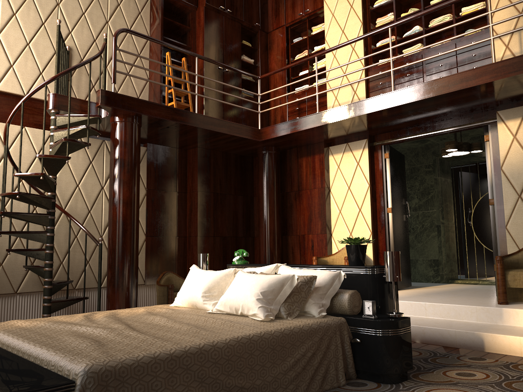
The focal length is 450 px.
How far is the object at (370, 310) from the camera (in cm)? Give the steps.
Opposite edges: (369, 300), (369, 318)
True size: about 10.8 cm
Size in pixels = 318 - 300 = 18 px
Distance from the camera = focal length * true size / size in pixels = 450 * 10.8 / 18 = 270.0 cm
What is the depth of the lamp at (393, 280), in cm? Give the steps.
Opposite edges: (392, 251), (395, 317)
True size: about 40.5 cm
Size in pixels = sqrt((395 - 392)^2 + (317 - 251)^2) = 66 px
Distance from the camera = focal length * true size / size in pixels = 450 * 40.5 / 66 = 276.1 cm
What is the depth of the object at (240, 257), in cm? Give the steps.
Opposite edges: (232, 262), (249, 262)
True size: about 14.9 cm
Size in pixels = 249 - 232 = 17 px
Distance from the camera = focal length * true size / size in pixels = 450 * 14.9 / 17 = 394.4 cm
